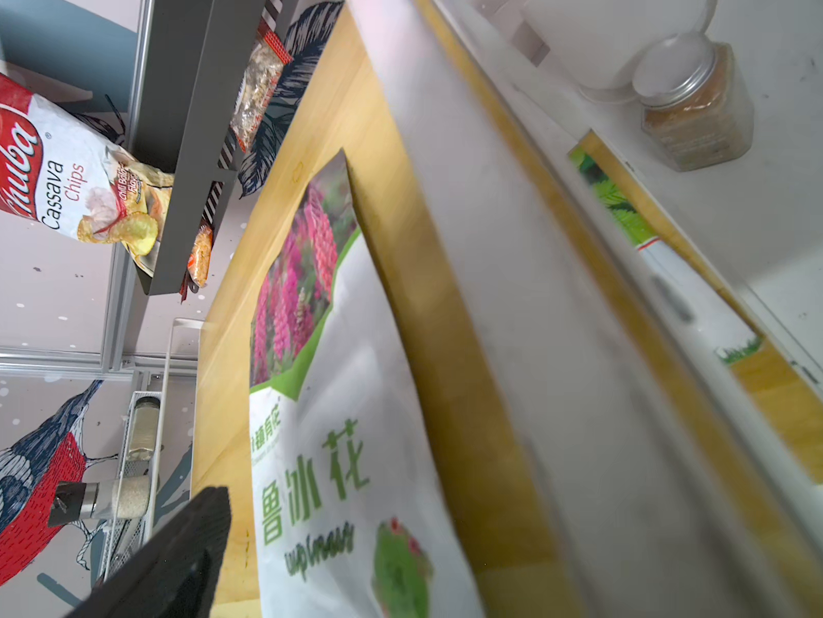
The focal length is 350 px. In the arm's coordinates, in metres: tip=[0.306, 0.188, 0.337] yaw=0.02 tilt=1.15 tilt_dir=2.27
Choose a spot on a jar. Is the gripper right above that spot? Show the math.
Jar: pixel (696, 107)
Where the gripper would land: (370, 503)
Gap right in the picture: about 0.065 m
Gap up in the picture: about 0.219 m
Picture right, in the arm's axes = (cos(yaw), sin(yaw)) = (cos(0.02), sin(0.02)) = (1.000, 0.020)
Picture up, in the arm's axes = (-sin(yaw), cos(yaw)) = (-0.020, 1.000)
Move = gap right * picture right + gap up * picture up = 0.065 * (1.000, 0.020) + 0.219 * (-0.020, 1.000) = (0.061, 0.220) m
Target = tip + move = (0.306, 0.188) + (0.061, 0.220) = (0.367, 0.408) m
Distance to move = sqrt(0.061^2 + 0.220^2) = 0.228 m
Lined up (within 0.02 m)? 0.228 >= 0.02, so no
